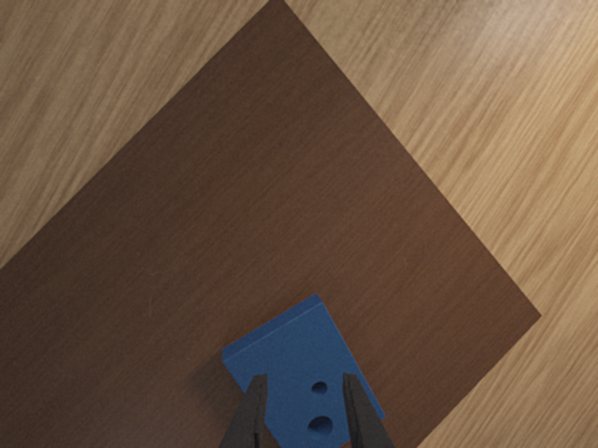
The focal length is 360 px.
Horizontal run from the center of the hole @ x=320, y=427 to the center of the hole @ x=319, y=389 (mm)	29 mm
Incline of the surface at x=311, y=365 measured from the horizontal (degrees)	0°
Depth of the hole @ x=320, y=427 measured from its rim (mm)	12 mm
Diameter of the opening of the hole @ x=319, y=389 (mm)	11 mm
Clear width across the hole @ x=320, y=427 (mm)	18 mm
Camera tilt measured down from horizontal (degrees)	74°
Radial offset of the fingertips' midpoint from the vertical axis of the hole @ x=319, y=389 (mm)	90 mm
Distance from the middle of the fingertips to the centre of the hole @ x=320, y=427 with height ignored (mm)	117 mm
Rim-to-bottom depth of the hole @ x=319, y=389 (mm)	10 mm
